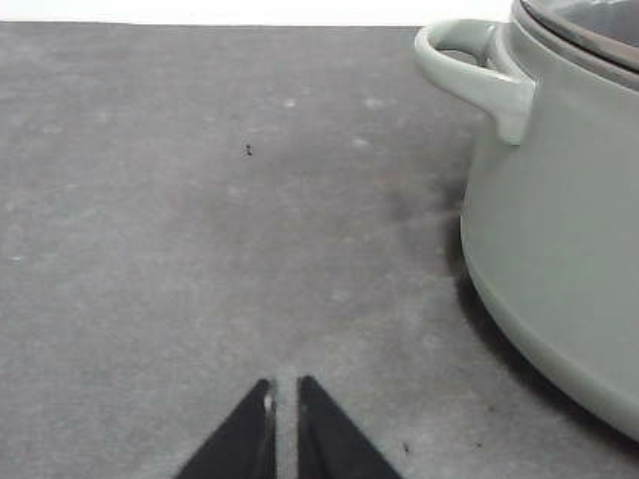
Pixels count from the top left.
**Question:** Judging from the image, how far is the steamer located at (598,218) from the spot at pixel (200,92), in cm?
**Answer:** 39.5 centimetres

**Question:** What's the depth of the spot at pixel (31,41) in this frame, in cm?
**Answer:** 65.6 centimetres

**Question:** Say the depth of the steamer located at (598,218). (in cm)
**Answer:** 22.6 centimetres

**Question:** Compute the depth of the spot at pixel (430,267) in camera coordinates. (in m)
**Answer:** 0.362 metres

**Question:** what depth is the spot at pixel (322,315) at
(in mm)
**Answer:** 327 millimetres

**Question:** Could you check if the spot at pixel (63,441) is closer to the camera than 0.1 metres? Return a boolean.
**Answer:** False

